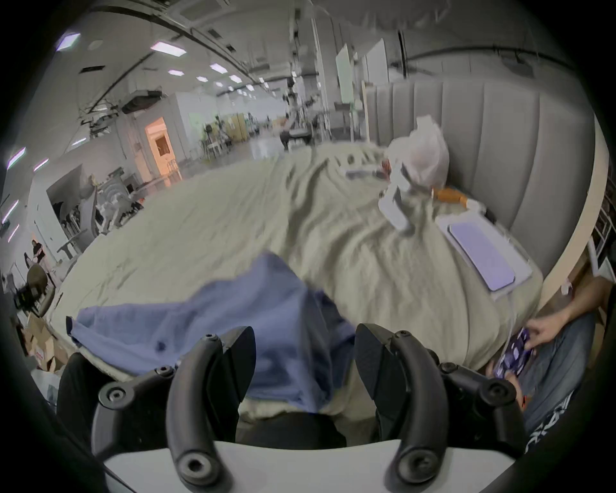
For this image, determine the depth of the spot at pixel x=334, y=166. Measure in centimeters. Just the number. 63.7
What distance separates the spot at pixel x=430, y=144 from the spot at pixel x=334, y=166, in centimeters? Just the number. 35.9
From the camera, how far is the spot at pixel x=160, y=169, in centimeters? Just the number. 503.5
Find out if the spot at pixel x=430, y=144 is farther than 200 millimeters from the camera Yes.
